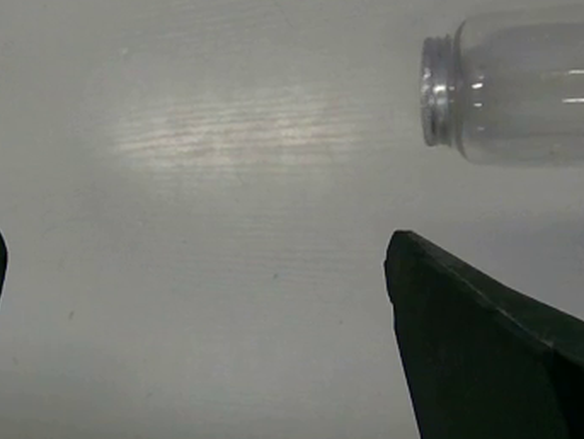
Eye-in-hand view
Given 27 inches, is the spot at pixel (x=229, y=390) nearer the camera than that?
yes

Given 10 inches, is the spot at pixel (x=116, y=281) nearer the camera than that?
no

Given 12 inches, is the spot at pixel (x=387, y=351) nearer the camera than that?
no

